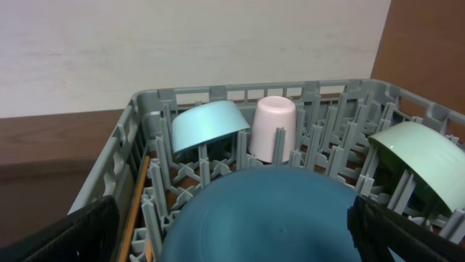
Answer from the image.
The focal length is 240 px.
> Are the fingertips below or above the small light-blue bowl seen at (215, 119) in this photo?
The fingertips appear below the small light-blue bowl seen at (215, 119) in the photo.
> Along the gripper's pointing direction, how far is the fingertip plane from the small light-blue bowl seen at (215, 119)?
That'd be 210 mm.
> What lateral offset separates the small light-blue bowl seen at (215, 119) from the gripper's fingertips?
It's 21 mm to the left.
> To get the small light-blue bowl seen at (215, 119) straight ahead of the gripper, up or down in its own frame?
Go down.
